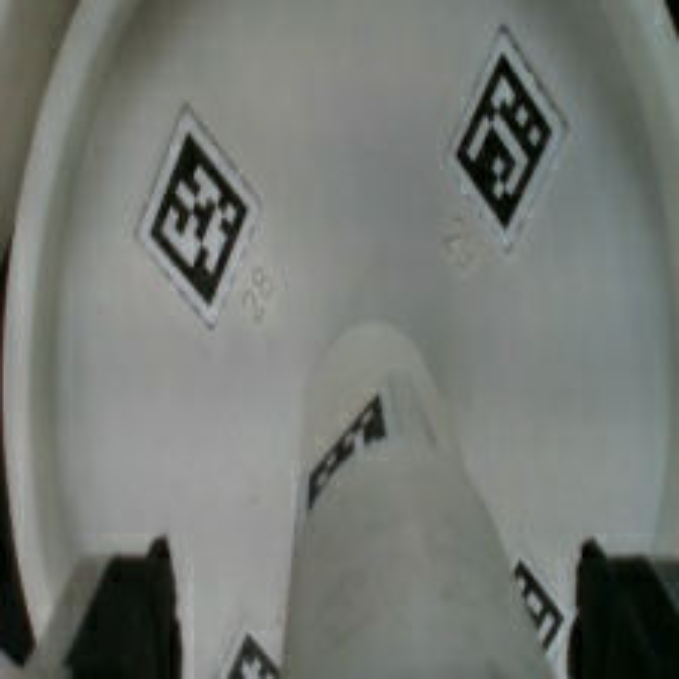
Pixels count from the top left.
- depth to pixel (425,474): 80 mm
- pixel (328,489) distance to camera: 85 mm
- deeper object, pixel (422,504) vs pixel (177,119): Pixel (177,119)
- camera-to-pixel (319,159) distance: 136 mm
